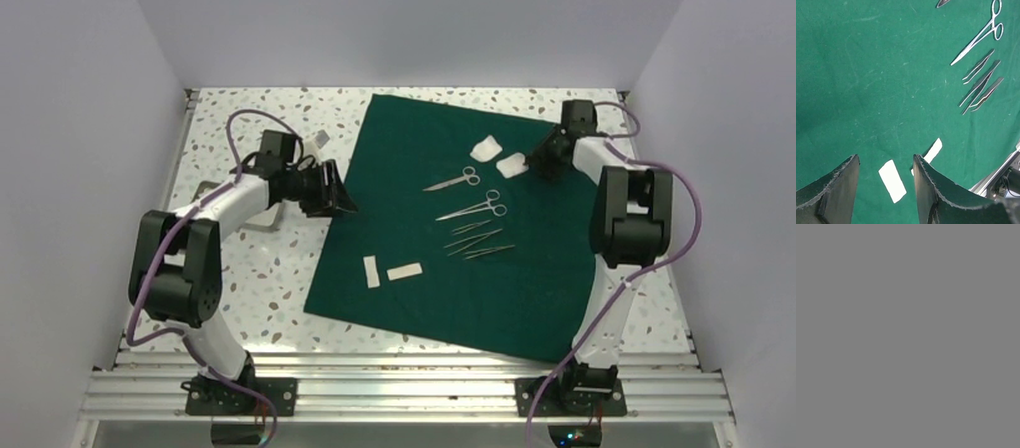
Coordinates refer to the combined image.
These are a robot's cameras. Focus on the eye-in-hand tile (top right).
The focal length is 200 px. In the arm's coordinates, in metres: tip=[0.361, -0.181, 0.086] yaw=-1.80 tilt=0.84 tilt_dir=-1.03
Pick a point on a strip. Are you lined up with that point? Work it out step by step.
Strip: pixel (891, 180)
Where the gripper would land, going straight down: (843, 131)
Offset right in the image ≈ 0.063 m
Offset up in the image ≈ -0.084 m
Image right, in the arm's axes = (cos(yaw), sin(yaw)) = (cos(-1.80), sin(-1.80)) = (-0.227, -0.974)
Image up, in the arm's axes = (-sin(yaw), cos(yaw)) = (0.974, -0.227)
Move = offset right × image right + offset up × image up = 0.063 × (-0.227, -0.974) + (-0.084) × (0.974, -0.227) = (-0.096, -0.042) m
Goal = tip + move = (0.361, -0.181) + (-0.096, -0.042) = (0.265, -0.223) m
Distance to move = √((-0.096)² + (-0.042)²) = 0.105 m
Lined up (within 0.02 m)? 0.105 ≥ 0.02, so no
